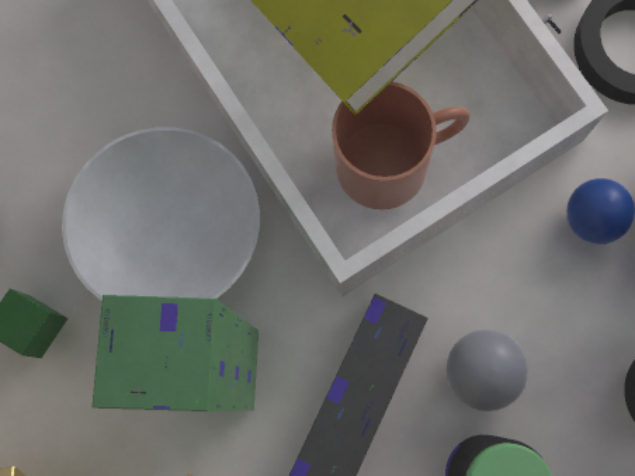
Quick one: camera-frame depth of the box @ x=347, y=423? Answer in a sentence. As far as I can tell, the box @ x=347, y=423 is 62.0 cm from the camera.
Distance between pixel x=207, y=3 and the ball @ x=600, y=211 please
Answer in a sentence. Taking depth into account, pixel x=207, y=3 and the ball @ x=600, y=211 are 40.1 cm apart.
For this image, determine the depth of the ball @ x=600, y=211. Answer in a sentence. The estimated depth of the ball @ x=600, y=211 from the camera is 62.6 cm.
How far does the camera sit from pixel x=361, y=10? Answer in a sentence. The distance between the lens and pixel x=361, y=10 is 60.7 cm.
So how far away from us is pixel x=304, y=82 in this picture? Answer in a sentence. The camera is separated from pixel x=304, y=82 by 71.9 cm.
